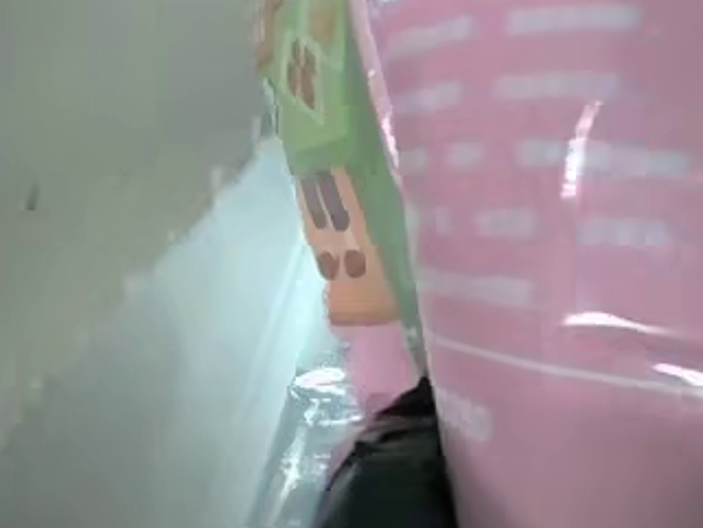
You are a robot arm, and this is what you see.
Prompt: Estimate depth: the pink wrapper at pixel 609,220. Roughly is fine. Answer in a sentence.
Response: Seen from the camera, the pink wrapper at pixel 609,220 lies at a depth of 0.05 m.

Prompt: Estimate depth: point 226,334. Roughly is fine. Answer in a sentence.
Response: Seen from the camera, point 226,334 lies at a depth of 0.12 m.

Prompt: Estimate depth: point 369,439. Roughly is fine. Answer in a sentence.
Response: Seen from the camera, point 369,439 lies at a depth of 0.08 m.

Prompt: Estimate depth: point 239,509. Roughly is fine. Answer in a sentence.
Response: Seen from the camera, point 239,509 lies at a depth of 0.12 m.

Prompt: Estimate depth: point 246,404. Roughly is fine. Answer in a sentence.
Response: Seen from the camera, point 246,404 lies at a depth of 0.12 m.

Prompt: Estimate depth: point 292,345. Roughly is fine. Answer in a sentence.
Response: Seen from the camera, point 292,345 lies at a depth of 0.12 m.

